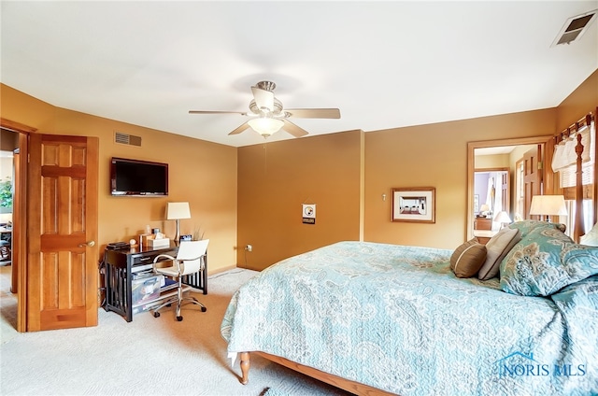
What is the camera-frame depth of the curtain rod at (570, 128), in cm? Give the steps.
Edges: (554, 141), (594, 115)
Real span parallel to the image plane: about 44.1 cm
Span in the image = sqrt((594 - 554)^2 + (141 - 115)^2) = 48 px
Focal length: about 270 px
Depth = focal length * real span / span in the image = 270 * 44.1 / 48 = 248.1 cm
